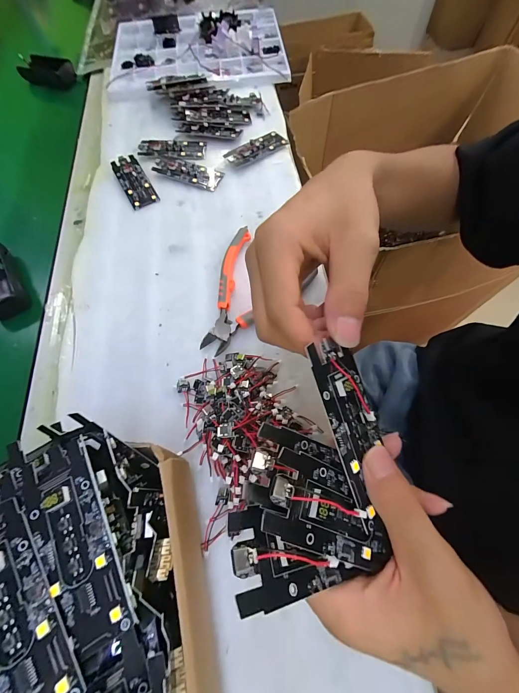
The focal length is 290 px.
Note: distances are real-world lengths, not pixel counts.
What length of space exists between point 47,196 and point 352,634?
130.1 centimetres

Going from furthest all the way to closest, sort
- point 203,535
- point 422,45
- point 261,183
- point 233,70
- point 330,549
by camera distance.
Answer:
point 422,45
point 233,70
point 261,183
point 203,535
point 330,549

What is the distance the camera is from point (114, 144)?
46.0 cm

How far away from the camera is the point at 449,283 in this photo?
590 mm

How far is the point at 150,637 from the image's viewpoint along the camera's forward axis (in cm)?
15.8

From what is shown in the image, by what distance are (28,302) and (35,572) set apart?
31.1 cm

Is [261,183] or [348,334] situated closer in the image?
[348,334]

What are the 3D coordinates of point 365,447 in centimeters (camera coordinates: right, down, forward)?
(5.8, 5.5, 15.6)

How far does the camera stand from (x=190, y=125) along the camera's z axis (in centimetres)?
45.5

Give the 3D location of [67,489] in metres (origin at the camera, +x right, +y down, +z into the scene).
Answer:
(-0.108, 0.081, 0.162)

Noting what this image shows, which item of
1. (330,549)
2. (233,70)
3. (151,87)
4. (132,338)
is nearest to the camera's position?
(330,549)

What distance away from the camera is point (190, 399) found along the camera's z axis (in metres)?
0.28

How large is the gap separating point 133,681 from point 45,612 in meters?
0.06

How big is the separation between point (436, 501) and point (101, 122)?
665 millimetres

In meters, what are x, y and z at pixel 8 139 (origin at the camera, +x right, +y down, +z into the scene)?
(-0.715, -0.589, 0.815)

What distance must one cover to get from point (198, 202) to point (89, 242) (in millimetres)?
153

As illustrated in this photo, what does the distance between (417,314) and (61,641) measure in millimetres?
782

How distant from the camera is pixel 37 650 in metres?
0.13

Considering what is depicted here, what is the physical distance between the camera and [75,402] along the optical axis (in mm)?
285

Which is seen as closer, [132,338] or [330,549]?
[330,549]

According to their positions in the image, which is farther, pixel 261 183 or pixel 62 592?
pixel 261 183

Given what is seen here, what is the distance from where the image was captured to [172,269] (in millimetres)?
352

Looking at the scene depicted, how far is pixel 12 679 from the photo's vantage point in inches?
4.99
